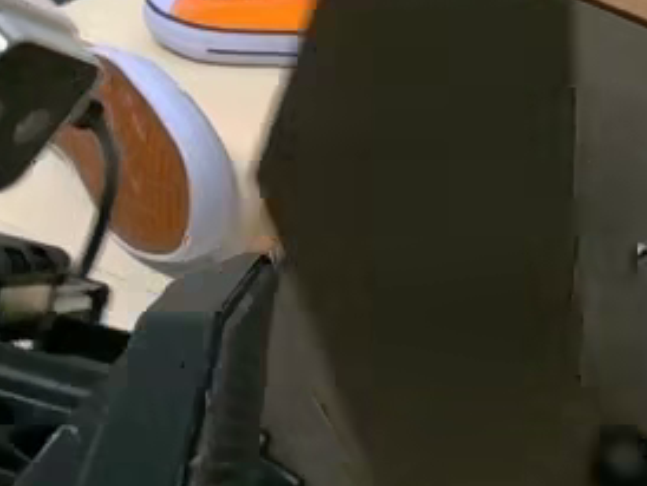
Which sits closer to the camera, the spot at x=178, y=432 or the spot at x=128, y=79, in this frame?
the spot at x=178, y=432
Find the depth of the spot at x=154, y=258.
0.443 m
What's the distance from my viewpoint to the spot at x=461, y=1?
0.172 m
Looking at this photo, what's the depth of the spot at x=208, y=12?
0.631 m
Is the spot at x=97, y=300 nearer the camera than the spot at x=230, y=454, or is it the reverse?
the spot at x=230, y=454
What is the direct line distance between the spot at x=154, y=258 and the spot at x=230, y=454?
0.373 m
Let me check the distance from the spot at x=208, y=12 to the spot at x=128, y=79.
0.220 m
